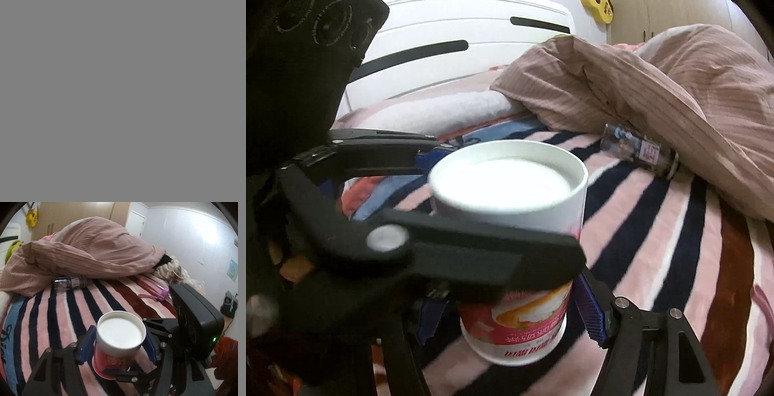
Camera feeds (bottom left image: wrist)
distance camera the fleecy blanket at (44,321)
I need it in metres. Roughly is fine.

Somewhere near 0.19 metres.

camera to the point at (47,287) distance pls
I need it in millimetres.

Maybe 313 millimetres.

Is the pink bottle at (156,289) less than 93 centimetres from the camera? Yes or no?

yes

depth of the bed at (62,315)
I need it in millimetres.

Estimated at 228 millimetres.

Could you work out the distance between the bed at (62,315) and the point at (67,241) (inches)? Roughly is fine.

roughly 16 inches

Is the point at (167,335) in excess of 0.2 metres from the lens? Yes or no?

no

